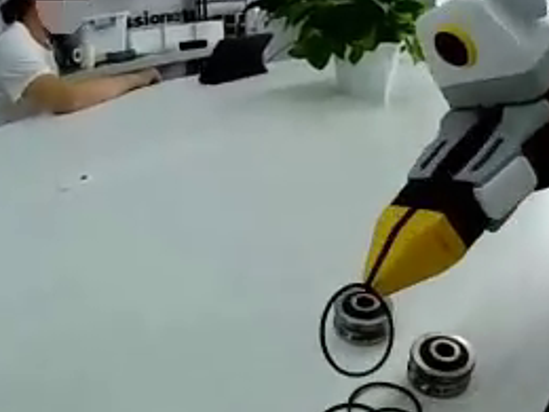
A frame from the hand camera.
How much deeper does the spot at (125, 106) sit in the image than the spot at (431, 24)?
0.777 metres
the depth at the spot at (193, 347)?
0.293 metres
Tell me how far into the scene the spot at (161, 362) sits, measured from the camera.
0.282 metres
